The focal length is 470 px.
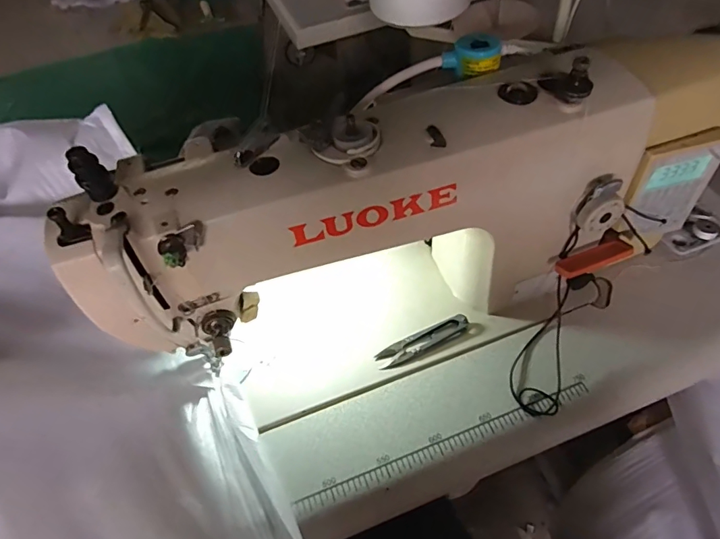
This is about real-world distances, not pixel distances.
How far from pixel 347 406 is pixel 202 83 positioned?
97.62 inches

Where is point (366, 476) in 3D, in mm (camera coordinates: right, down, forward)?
(7, 183, 409)

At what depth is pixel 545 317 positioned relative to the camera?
49.5cm

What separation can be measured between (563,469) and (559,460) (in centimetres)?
2.0

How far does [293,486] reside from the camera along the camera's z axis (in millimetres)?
409

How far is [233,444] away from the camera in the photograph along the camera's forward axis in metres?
0.436

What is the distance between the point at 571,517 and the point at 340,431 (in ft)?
1.268

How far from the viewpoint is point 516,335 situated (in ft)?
1.585

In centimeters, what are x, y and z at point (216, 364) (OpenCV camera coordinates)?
(-14.6, 9.8, 49.4)

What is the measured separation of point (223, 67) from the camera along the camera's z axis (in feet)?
8.259

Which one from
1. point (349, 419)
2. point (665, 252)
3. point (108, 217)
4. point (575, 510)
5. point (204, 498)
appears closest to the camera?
point (108, 217)

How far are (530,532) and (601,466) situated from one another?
518 millimetres

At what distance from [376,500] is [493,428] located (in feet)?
0.404

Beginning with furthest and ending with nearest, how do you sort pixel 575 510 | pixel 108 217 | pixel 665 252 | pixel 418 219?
pixel 575 510
pixel 665 252
pixel 418 219
pixel 108 217

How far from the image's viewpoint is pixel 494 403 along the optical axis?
43.5 cm

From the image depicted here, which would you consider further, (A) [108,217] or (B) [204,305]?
(B) [204,305]

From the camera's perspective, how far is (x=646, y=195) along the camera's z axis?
42.2 centimetres

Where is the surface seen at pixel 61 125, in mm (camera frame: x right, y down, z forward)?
(-382, -184, 645)

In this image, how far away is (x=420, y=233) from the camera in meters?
0.379

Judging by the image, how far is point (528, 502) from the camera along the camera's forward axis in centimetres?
104.2

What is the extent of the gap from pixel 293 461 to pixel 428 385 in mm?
144

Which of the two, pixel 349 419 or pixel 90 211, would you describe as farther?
pixel 349 419

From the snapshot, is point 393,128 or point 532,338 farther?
point 532,338
